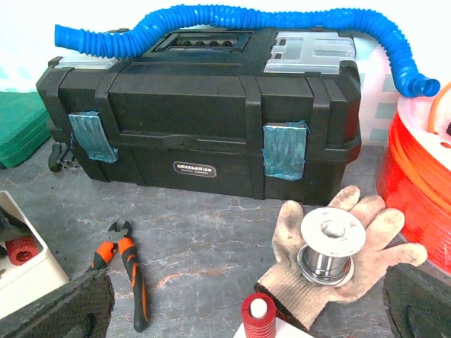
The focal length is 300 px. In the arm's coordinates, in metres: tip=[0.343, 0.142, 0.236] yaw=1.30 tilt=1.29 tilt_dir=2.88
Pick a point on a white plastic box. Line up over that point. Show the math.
White plastic box: at (24, 283)
Where the gripper would land: below the image
Offset right in the image ≈ -0.229 m
Offset up in the image ≈ 0.097 m
Image right, in the arm's axes = (cos(yaw), sin(yaw)) = (cos(1.30), sin(1.30)) = (0.267, 0.964)
Image up, in the arm's axes = (-sin(yaw), cos(yaw)) = (-0.964, 0.267)
Move = offset right × image right + offset up × image up = -0.229 × (0.267, 0.964) + 0.097 × (-0.964, 0.267) = (-0.155, -0.195) m
Target = tip + move = (0.343, 0.142) + (-0.155, -0.195) = (0.188, -0.053) m
Length of the move = √((-0.155)² + (-0.195)²) = 0.249 m
Lined up to begin with (within 0.02 m)? 0.249 ≥ 0.02, so no
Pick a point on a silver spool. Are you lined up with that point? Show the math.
Silver spool: at (333, 234)
Where the gripper would land: below the image
Offset right in the image ≈ 0.084 m
Offset up in the image ≈ 0.138 m
Image right, in the arm's axes = (cos(yaw), sin(yaw)) = (cos(1.30), sin(1.30)) = (0.267, 0.964)
Image up, in the arm's axes = (-sin(yaw), cos(yaw)) = (-0.964, 0.267)
Move = offset right × image right + offset up × image up = 0.084 × (0.267, 0.964) + 0.138 × (-0.964, 0.267) = (-0.111, 0.118) m
Target = tip + move = (0.343, 0.142) + (-0.111, 0.118) = (0.232, 0.260) m
Length of the move = √((-0.111)² + 0.118²) = 0.162 m
Lined up (within 0.02 m)? 0.162 ≥ 0.02, so no
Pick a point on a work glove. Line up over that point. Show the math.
Work glove: at (301, 300)
Where the gripper would land: below the image
Offset right in the image ≈ 0.050 m
Offset up in the image ≈ 0.093 m
Image right, in the arm's axes = (cos(yaw), sin(yaw)) = (cos(1.30), sin(1.30)) = (0.267, 0.964)
Image up, in the arm's axes = (-sin(yaw), cos(yaw)) = (-0.964, 0.267)
Move = offset right × image right + offset up × image up = 0.050 × (0.267, 0.964) + 0.093 × (-0.964, 0.267) = (-0.076, 0.073) m
Target = tip + move = (0.343, 0.142) + (-0.076, 0.073) = (0.267, 0.215) m
Length of the move = √((-0.076)² + 0.073²) = 0.105 m
Lined up to begin with (within 0.02 m)? 0.105 ≥ 0.02, so no
